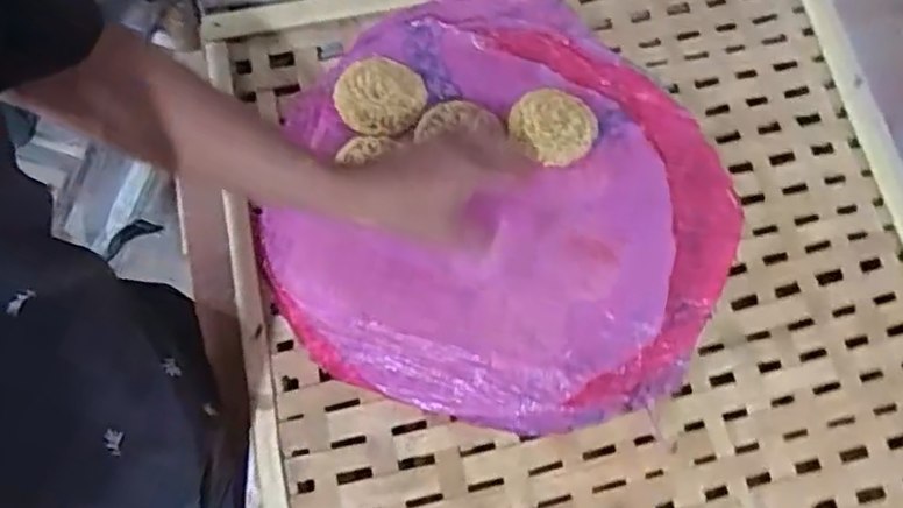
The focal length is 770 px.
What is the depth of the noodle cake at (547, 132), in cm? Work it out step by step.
Edge pixels: (522, 95), (586, 154)
Real size ≈ 7.9 cm
Size in the image = sqrt((586 - 522)^2 + (154 - 95)^2) = 87 px
Distance = focal length * real size / size in the image = 770 * 7.9 / 87 = 69.9 cm
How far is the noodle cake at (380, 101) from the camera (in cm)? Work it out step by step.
Edge pixels: (332, 96), (428, 96)
Real size ≈ 8.6 cm
Size in the image = 428 - 332 = 96 px
Distance = focal length * real size / size in the image = 770 * 8.6 / 96 = 69.0 cm
